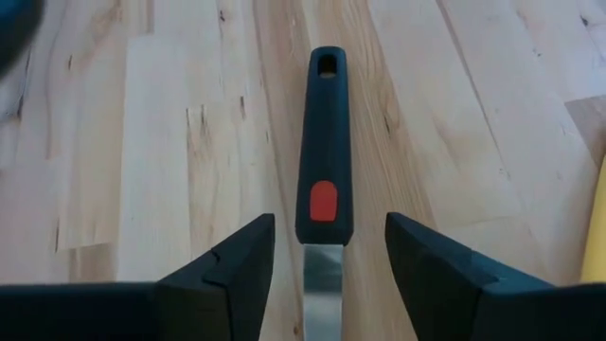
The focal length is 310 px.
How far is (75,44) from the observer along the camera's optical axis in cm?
22.8

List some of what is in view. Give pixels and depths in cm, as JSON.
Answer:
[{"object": "black-handled spatula", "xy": [322, 162], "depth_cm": 14.7}]

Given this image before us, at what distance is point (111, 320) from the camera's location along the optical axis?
35 mm

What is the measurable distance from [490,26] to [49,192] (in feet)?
0.97

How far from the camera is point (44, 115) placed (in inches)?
8.28

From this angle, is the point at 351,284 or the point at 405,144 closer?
the point at 351,284

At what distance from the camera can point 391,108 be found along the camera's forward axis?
0.593ft

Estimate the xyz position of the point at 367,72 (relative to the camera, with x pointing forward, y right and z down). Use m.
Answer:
(0.190, 0.039, -0.063)

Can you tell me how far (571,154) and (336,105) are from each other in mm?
126

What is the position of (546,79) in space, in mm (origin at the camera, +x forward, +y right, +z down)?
(175, 139, -54)

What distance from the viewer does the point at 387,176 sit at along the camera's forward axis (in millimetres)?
168

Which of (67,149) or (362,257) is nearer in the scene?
(362,257)

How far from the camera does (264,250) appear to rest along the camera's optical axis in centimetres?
8.7

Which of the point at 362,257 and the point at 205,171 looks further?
the point at 205,171

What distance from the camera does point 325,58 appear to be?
0.18m

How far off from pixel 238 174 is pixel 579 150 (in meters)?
0.18

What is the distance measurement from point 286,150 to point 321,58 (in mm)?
58

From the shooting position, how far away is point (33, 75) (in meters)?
0.22
